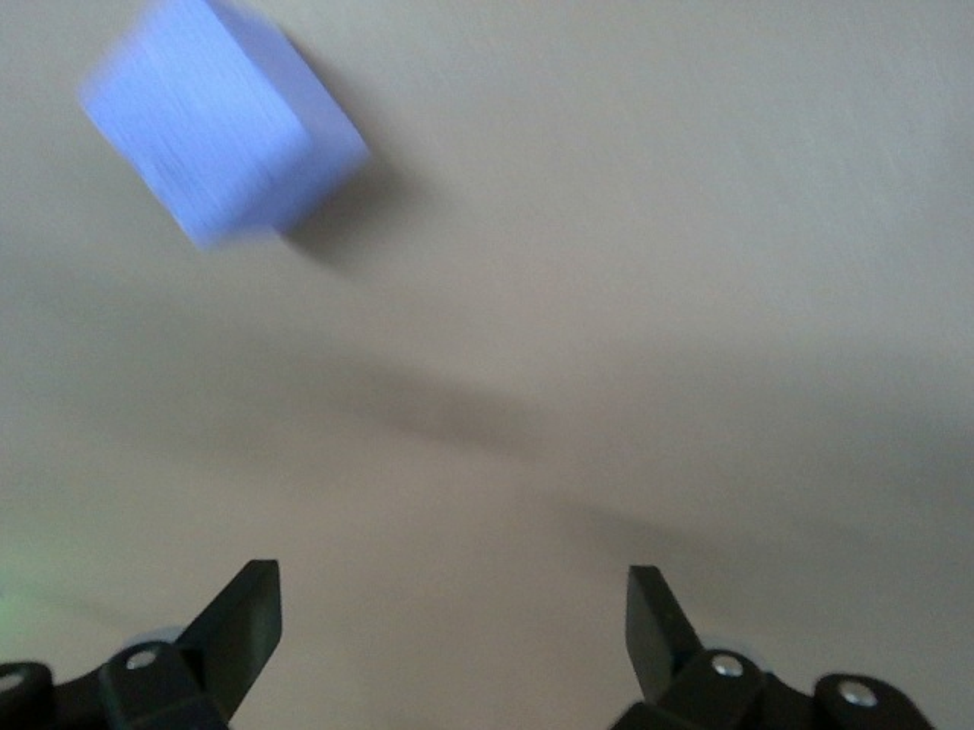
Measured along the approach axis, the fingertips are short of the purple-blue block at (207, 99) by 38 millimeters.
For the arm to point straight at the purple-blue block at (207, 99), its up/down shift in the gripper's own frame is 148 millimeters up.
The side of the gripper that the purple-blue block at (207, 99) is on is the left.
